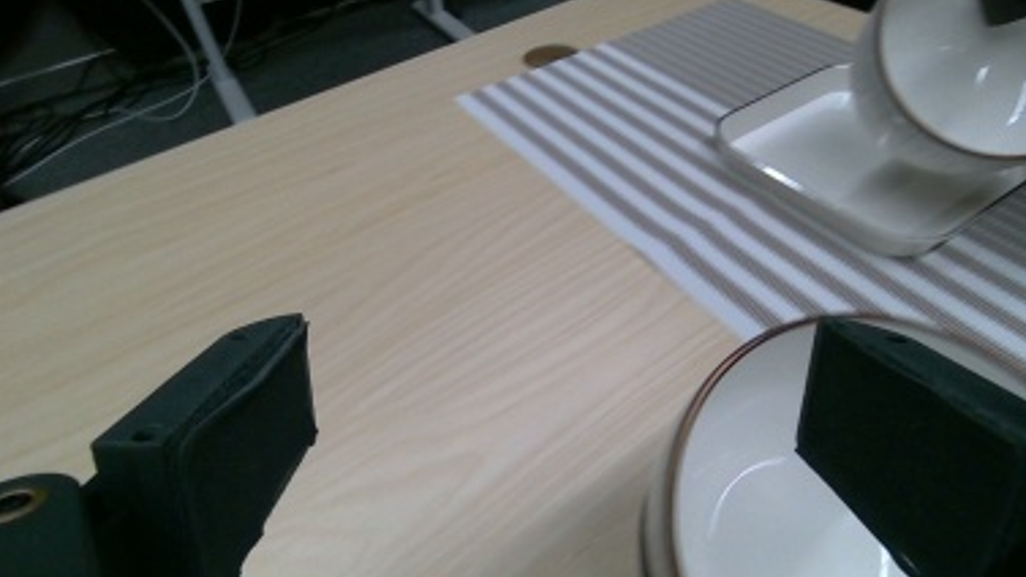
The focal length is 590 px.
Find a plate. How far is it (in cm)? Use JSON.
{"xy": [793, 140], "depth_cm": 39.5}
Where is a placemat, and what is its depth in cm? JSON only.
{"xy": [610, 115], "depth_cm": 43.6}
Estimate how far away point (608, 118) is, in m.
0.433
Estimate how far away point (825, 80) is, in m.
0.421
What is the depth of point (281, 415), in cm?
8.1
